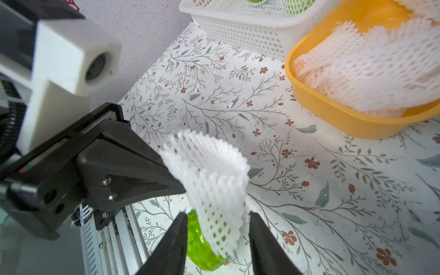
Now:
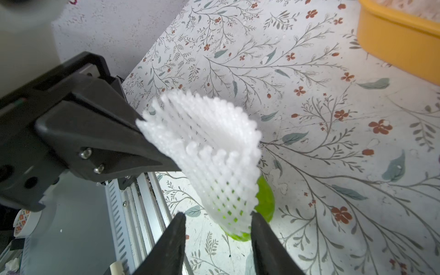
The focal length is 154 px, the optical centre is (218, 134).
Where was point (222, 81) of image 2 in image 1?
[196, 121]
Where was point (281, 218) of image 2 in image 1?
[245, 246]
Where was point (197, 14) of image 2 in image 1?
[175, 60]
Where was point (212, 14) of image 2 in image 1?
[188, 61]
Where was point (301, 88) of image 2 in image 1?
[257, 130]
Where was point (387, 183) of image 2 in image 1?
[318, 208]
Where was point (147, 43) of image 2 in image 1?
[129, 81]
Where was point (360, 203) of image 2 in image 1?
[301, 227]
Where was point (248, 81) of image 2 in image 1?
[217, 122]
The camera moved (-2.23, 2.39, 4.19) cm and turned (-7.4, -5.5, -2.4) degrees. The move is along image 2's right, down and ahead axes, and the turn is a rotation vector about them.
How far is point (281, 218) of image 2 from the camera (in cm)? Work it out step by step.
In image 1: (245, 246)
Lens distortion: small, but non-square pixels can throw off triangulation
Depth by eye ~ 17.9 cm
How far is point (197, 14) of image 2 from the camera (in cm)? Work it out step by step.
In image 1: (175, 60)
Lens distortion: small, but non-square pixels can throw off triangulation
Depth by eye ~ 43.0 cm
